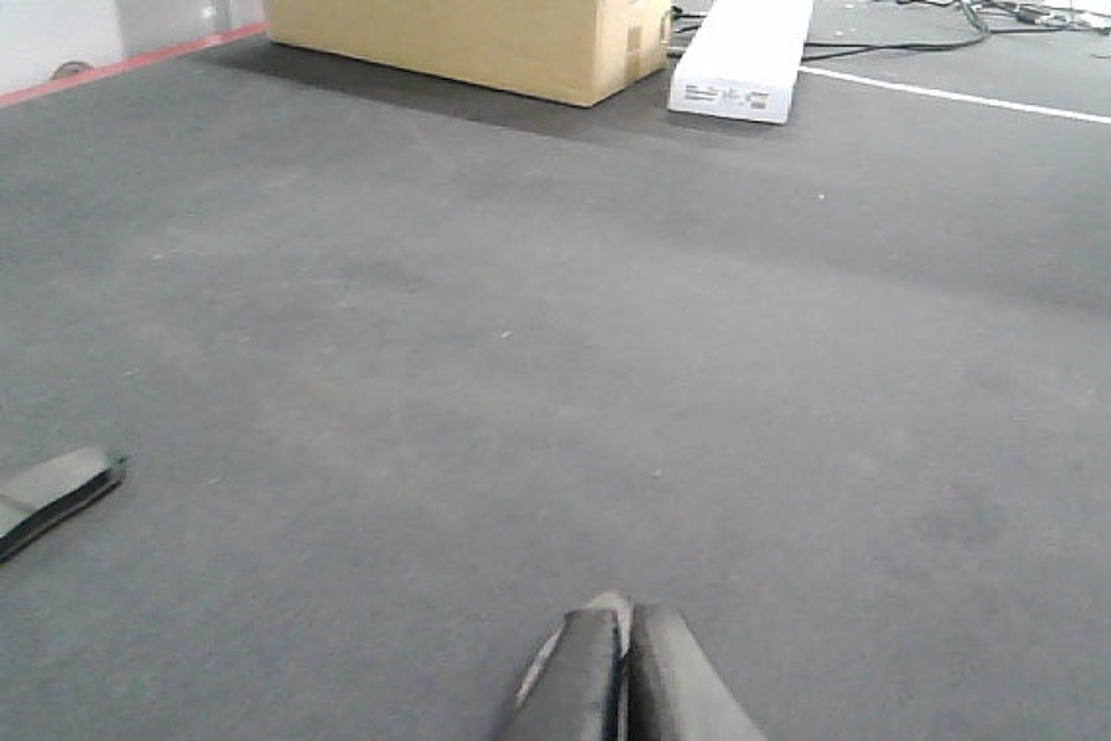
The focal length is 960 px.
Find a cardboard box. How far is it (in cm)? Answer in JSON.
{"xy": [560, 49], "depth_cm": 109.4}
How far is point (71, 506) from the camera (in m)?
0.482
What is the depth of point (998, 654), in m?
0.454
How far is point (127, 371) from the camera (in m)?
0.591
